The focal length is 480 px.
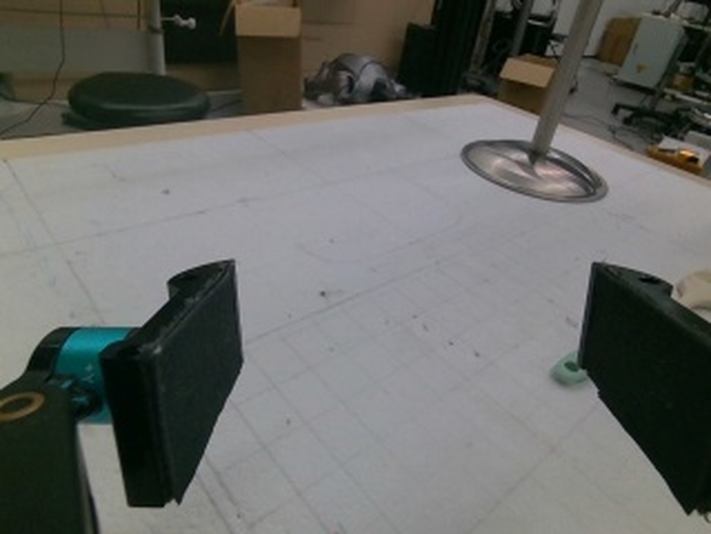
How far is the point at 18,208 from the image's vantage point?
11.85 inches

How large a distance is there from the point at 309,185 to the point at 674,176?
433 millimetres

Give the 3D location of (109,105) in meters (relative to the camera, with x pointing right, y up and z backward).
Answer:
(-0.531, 0.349, -1.042)

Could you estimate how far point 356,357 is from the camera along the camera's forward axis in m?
0.232

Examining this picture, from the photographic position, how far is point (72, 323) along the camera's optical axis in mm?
225

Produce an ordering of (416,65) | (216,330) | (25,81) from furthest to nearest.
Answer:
(416,65), (25,81), (216,330)

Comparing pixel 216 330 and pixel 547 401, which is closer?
pixel 216 330

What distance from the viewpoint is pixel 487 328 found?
0.264 meters

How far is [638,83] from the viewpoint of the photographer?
3.626m

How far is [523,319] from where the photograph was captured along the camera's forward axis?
0.277m

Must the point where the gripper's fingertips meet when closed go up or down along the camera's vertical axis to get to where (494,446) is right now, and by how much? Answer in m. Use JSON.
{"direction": "down", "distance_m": 0.069}

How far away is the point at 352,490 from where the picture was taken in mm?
175

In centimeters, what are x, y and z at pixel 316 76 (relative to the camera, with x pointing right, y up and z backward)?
(-20.4, 100.7, -254.4)

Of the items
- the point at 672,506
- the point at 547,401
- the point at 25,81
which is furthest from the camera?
the point at 25,81

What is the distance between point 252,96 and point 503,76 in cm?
150.1

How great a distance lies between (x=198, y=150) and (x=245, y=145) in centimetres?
4.4

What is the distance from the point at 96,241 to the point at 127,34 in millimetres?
1733

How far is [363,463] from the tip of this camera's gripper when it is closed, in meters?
0.101

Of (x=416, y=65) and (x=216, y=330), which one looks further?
(x=416, y=65)

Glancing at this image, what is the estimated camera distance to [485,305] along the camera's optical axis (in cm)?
28.1

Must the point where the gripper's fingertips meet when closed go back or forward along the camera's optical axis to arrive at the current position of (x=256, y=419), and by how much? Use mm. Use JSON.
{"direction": "forward", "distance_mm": 83}

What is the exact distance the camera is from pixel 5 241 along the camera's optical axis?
270mm

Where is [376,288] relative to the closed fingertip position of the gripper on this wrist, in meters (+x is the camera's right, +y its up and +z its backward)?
(0.000, -0.006, -0.170)

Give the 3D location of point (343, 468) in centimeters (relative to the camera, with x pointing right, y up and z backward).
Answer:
(-0.5, -7.6, -18.2)

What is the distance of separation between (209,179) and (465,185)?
219mm

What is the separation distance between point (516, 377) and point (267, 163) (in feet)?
0.897

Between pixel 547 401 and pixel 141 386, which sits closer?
pixel 141 386
